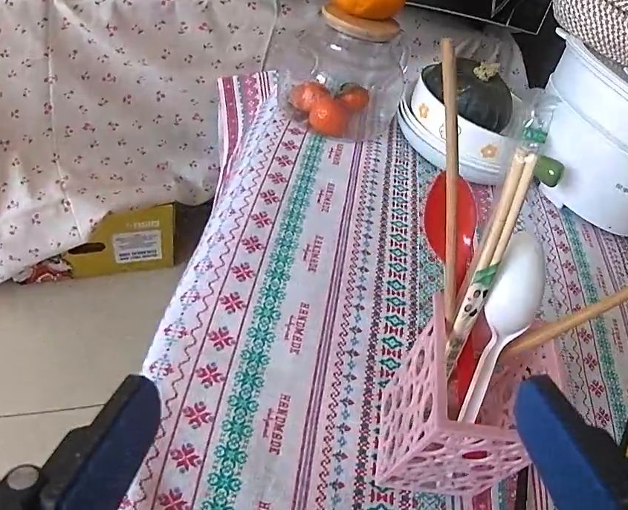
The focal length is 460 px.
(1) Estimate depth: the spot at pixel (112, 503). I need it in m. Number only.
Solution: 0.078
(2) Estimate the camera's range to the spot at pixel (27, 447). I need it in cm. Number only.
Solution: 46.0
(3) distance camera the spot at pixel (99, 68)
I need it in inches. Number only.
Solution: 19.1
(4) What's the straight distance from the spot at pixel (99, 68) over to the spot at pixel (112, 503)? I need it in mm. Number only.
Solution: 542
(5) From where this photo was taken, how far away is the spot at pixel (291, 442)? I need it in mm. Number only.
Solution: 252
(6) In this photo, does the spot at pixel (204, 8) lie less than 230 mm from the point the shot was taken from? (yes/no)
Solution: no
